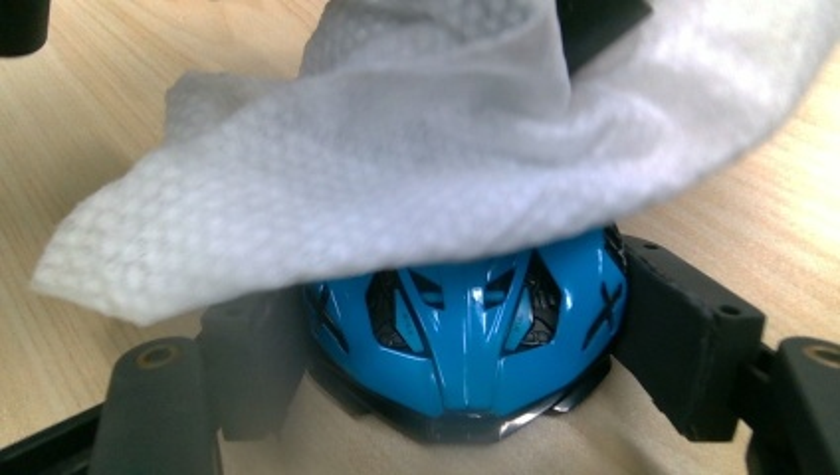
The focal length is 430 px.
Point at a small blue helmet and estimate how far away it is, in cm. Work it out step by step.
Position in the image: (462, 345)
Opposite edges: (459, 264), (491, 437)
Size in the image = sqrt((491 - 459)^2 + (437 - 264)^2) = 176 px
Actual size ≈ 2.9 cm
Distance from the camera = focal length * actual size / size in the image = 430 * 2.9 / 176 = 7.1 cm
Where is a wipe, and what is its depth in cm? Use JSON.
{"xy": [432, 153], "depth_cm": 7.1}
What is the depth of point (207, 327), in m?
0.062
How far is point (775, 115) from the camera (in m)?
0.076
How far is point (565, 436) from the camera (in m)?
0.092
